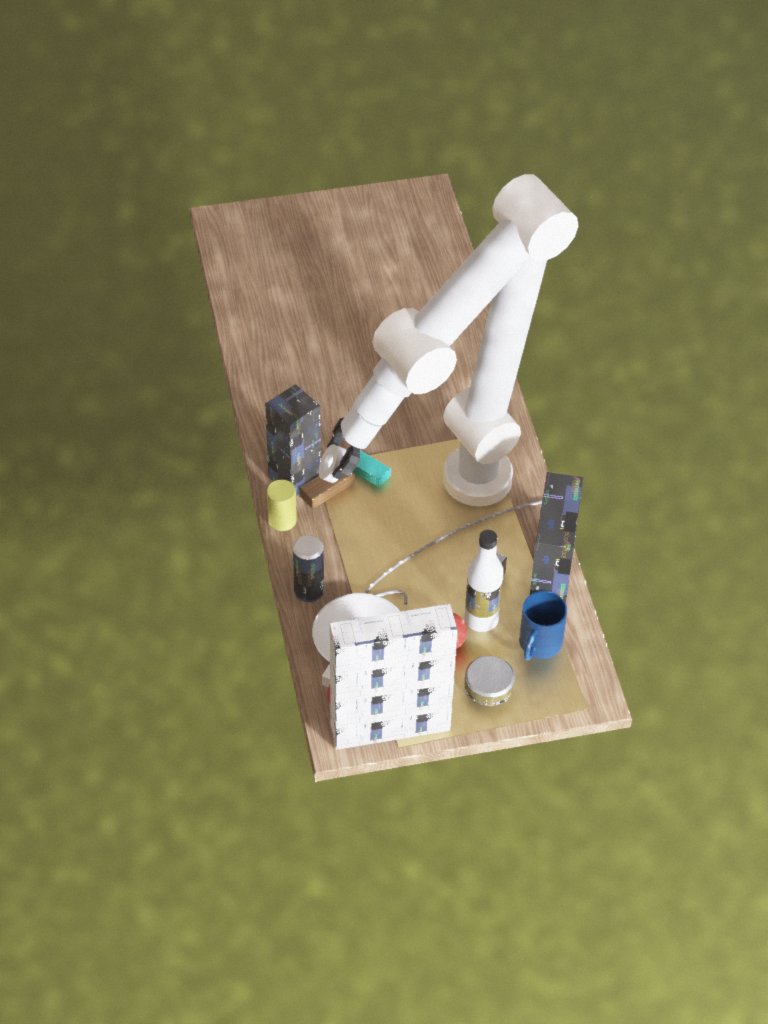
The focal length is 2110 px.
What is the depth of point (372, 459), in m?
3.899
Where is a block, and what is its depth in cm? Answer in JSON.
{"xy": [324, 489], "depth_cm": 384.4}
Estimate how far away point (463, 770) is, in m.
4.525
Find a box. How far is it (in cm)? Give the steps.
Position in the image: (556, 534)
Edge pixels: (548, 590), (564, 474)
Size in pixels = sqrt((564 - 548)^2 + (590 - 474)^2) = 117 px
True size ≈ 20.3 cm
Distance = focal length * true size / size in pixels = 2110 * 20.3 / 117 = 366.1 cm
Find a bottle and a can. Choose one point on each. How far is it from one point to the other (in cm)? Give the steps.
Bottle: pixel (484, 585), depth ≈ 358.0 cm
Can: pixel (489, 680), depth ≈ 357.8 cm
Difference across the image ≈ 16.1 cm
Depth difference = 358.0 - 357.8 = 0.2 cm
Straight-line distance = sqrt(difference across the image^2 + depth difference^2) = sqrt(16.1^2 + 0.2^2) = 16.1 cm
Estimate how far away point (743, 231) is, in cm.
558.0
